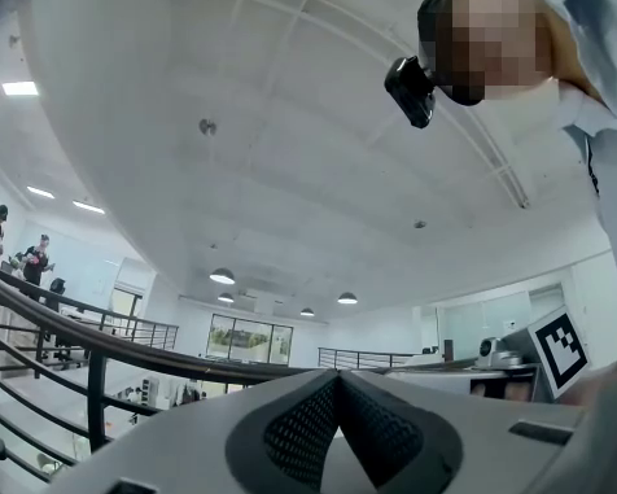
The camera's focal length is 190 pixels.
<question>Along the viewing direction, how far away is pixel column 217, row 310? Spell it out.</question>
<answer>twenty-three feet</answer>
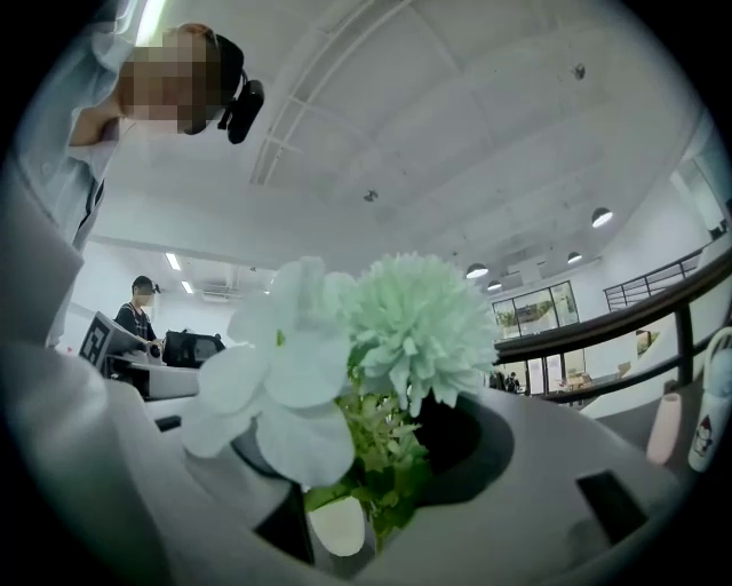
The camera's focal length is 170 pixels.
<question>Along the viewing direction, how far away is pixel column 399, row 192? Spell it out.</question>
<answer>ten feet</answer>
